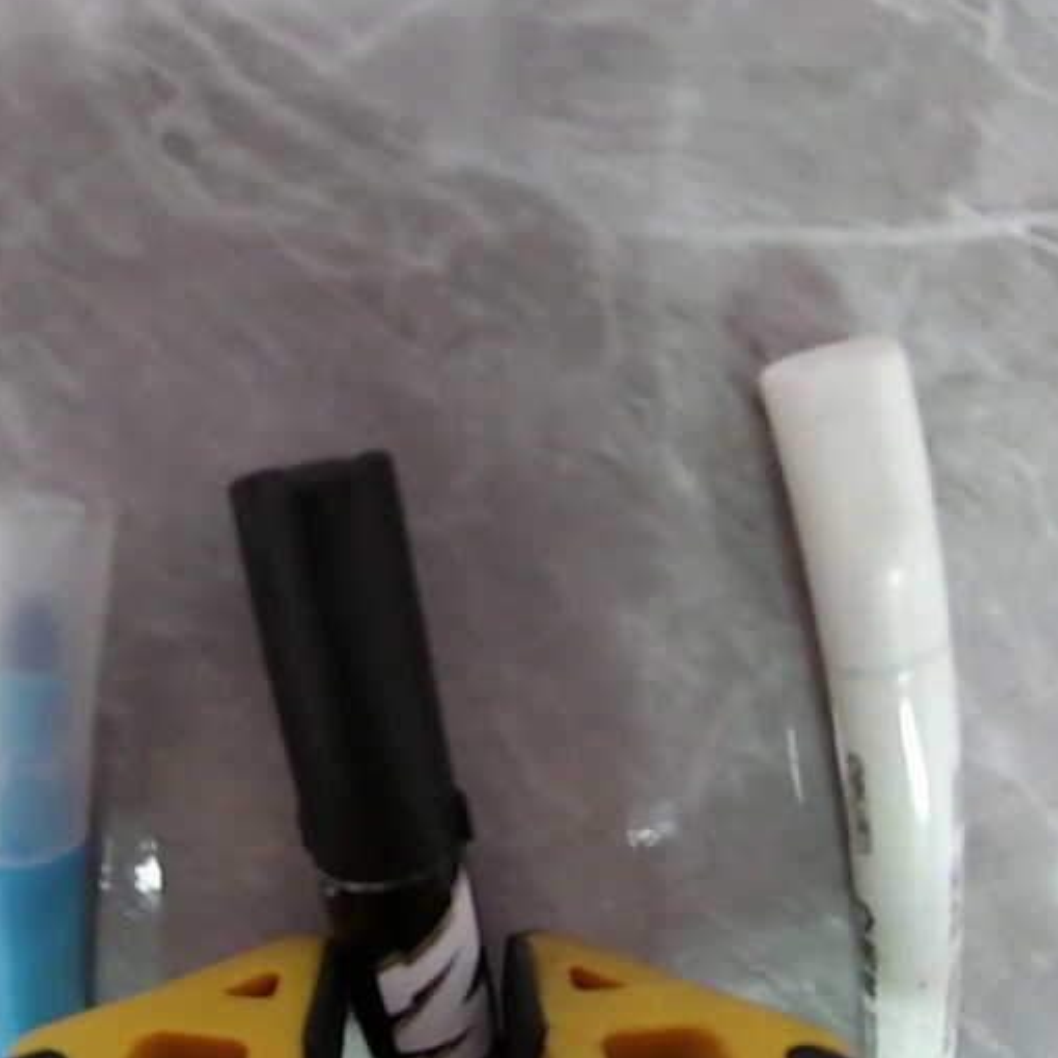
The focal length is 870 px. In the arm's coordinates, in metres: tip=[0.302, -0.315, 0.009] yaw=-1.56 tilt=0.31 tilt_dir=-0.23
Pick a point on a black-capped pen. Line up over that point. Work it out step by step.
Black-capped pen: at (434, 1017)
Spot straight below the gripper: (451, 962)
Offset right in the picture ≈ -0.003 m
Offset up in the picture ≈ 0.001 m
Picture right, in the arm's axes = (cos(yaw), sin(yaw)) = (cos(-1.56), sin(-1.56)) = (0.011, -1.000)
Picture up, in the arm's axes = (-sin(yaw), cos(yaw)) = (1.000, 0.011)
Move = offset right · picture right + offset up · picture up = -0.003 · (0.011, -1.000) + 0.001 · (1.000, 0.011) = (0.001, 0.003) m
Target = tip + move = (0.302, -0.315) + (0.001, 0.003) = (0.303, -0.312) m
Length of the move = √(0.001² + 0.003²) = 0.003 m
Lined up before moving (within 0.02 m)? 0.003 < 0.02, so yes
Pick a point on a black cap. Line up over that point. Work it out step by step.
Black cap: at (347, 650)
Spot straight below the gripper: (451, 962)
Offset right in the picture ≈ -0.011 m
Offset up in the picture ≈ 0.041 m
Picture right, in the arm's axes = (cos(yaw), sin(yaw)) = (cos(-1.56), sin(-1.56)) = (0.011, -1.000)
Picture up, in the arm's axes = (-sin(yaw), cos(yaw)) = (1.000, 0.011)
Move = offset right · picture right + offset up · picture up = -0.011 · (0.011, -1.000) + 0.041 · (1.000, 0.011) = (0.041, 0.011) m
Target = tip + move = (0.302, -0.315) + (0.041, 0.011) = (0.343, -0.304) m
Length of the move = √(0.041² + 0.011²) = 0.042 m
Lined up before moving (within 0.02 m)? 0.042 ≥ 0.02, so no
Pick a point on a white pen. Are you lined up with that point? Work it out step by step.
White pen: at (891, 714)
Spot straight below the gripper: (451, 962)
Offset right in the picture ≈ 0.044 m
Offset up in the picture ≈ 0.032 m
Picture right, in the arm's axes = (cos(yaw), sin(yaw)) = (cos(-1.56), sin(-1.56)) = (0.011, -1.000)
Picture up, in the arm's axes = (-sin(yaw), cos(yaw)) = (1.000, 0.011)
Move = offset right · picture right + offset up · picture up = 0.044 · (0.011, -1.000) + 0.032 · (1.000, 0.011) = (0.032, -0.044) m
Target = tip + move = (0.302, -0.315) + (0.032, -0.044) = (0.334, -0.359) m
Length of the move = √(0.032² + (-0.044)²) = 0.054 m
Lined up (within 0.02 m)? 0.054 ≥ 0.02, so no
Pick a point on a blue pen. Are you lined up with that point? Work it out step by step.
Blue pen: at (25, 797)
Spot straight below the gripper: (451, 962)
Offset right in the picture ≈ -0.044 m
Offset up in the picture ≈ 0.023 m
Picture right, in the arm's axes = (cos(yaw), sin(yaw)) = (cos(-1.56), sin(-1.56)) = (0.011, -1.000)
Picture up, in the arm's axes = (-sin(yaw), cos(yaw)) = (1.000, 0.011)
Move = offset right · picture right + offset up · picture up = -0.044 · (0.011, -1.000) + 0.023 · (1.000, 0.011) = (0.023, 0.044) m
Target = tip + move = (0.302, -0.315) + (0.023, 0.044) = (0.325, -0.271) m
Length of the move = √(0.023² + 0.044²) = 0.050 m
Lined up (within 0.02 m)? 0.050 ≥ 0.02, so no
